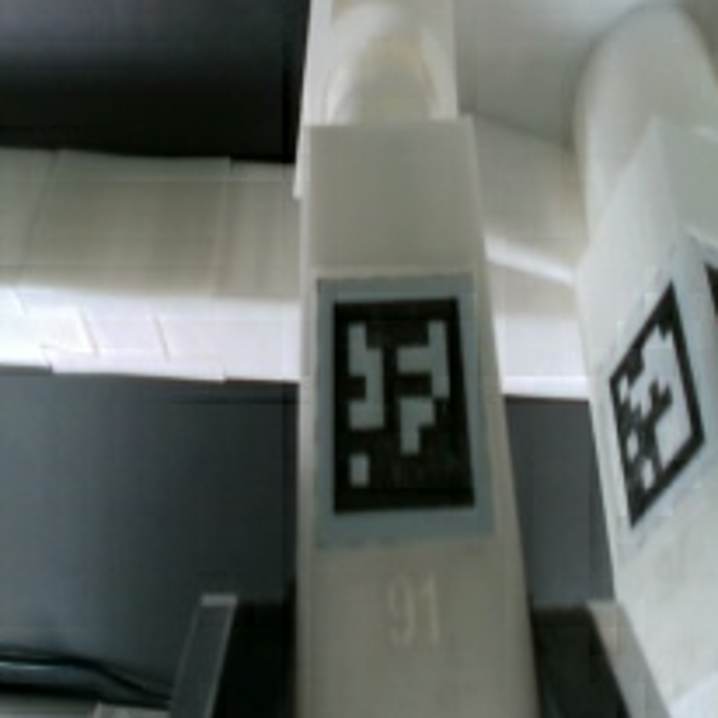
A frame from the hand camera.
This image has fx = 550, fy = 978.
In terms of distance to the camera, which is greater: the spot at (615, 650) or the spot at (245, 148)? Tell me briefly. Looks like the spot at (245, 148).
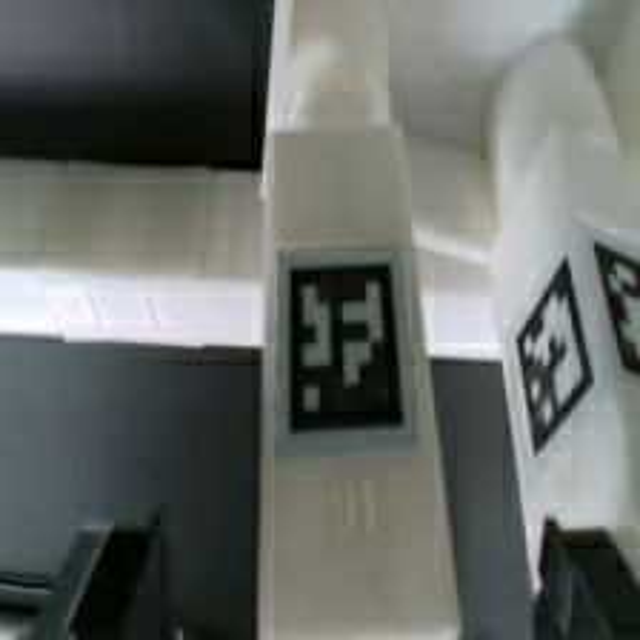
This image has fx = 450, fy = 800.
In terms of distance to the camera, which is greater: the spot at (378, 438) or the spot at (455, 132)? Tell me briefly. Looks like the spot at (455, 132).
